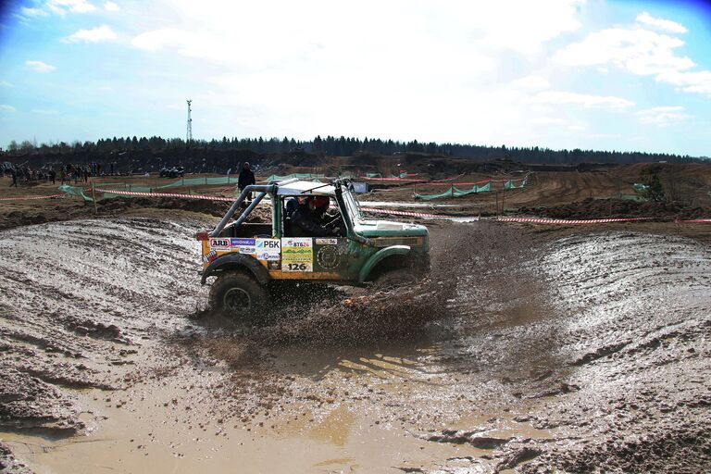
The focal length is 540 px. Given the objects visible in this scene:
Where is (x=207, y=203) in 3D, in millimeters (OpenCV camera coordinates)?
(-4821, -1103, 17719)

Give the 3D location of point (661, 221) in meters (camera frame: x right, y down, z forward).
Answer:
(7.90, -0.39, 14.01)

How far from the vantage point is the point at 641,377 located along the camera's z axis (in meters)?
5.11

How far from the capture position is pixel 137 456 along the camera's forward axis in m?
4.62

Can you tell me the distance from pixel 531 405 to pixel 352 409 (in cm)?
169

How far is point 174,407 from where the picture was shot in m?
5.41

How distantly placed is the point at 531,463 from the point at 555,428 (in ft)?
1.84

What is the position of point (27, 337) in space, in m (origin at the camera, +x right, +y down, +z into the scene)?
(-3.91, 1.20, 6.46)

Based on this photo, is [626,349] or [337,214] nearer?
[626,349]

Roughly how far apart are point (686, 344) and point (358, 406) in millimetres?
3398

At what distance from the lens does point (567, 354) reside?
5988 millimetres

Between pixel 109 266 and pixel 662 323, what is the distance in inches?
351

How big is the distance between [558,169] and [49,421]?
61.0 m

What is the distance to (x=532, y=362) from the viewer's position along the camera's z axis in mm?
5938

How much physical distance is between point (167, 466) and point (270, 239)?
12.4 feet

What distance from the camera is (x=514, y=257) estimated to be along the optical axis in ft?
37.9

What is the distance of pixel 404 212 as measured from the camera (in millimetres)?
20750

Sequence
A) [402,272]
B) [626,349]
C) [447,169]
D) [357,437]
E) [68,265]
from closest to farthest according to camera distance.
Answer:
[357,437] < [626,349] < [402,272] < [68,265] < [447,169]

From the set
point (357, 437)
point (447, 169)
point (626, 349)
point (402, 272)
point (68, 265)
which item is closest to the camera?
point (357, 437)

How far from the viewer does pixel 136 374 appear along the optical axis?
6.18 metres

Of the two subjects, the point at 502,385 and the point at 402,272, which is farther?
the point at 402,272

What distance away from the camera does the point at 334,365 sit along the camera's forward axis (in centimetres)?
633

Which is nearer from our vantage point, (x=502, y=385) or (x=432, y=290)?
(x=502, y=385)
